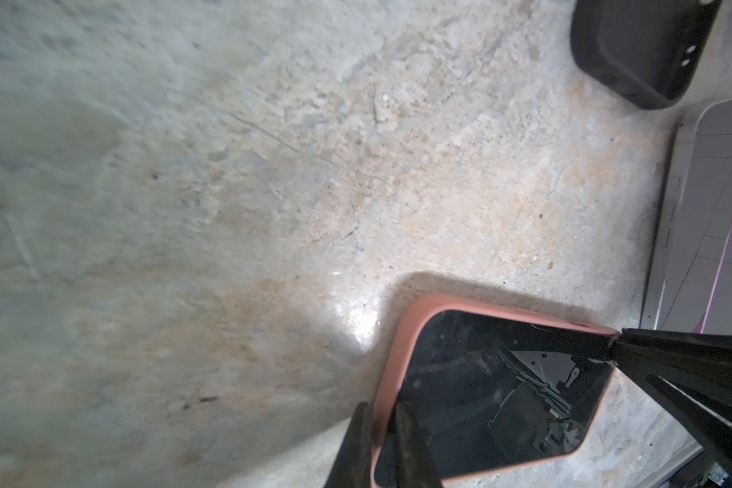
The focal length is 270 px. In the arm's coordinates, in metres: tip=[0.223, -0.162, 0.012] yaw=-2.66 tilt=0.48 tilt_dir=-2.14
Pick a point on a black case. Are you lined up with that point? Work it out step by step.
Black case: at (638, 41)
Where the gripper would land: (374, 418)
Gap right in the image ~ 0.119 m
Gap up in the image ~ 0.128 m
Image right, in the arm's axes = (cos(yaw), sin(yaw)) = (cos(-2.66), sin(-2.66)) = (-0.886, -0.463)
Image up, in the arm's axes = (-sin(yaw), cos(yaw)) = (0.463, -0.886)
Move = gap right * image right + gap up * image up = 0.119 * (-0.886, -0.463) + 0.128 * (0.463, -0.886) = (-0.046, -0.169) m
New position = tip + move = (0.223, -0.162) + (-0.046, -0.169) = (0.177, -0.331) m
Length of the move = sqrt((-0.046)**2 + (-0.169)**2) = 0.175 m
Lined up (within 0.02 m)? 0.175 >= 0.02, so no
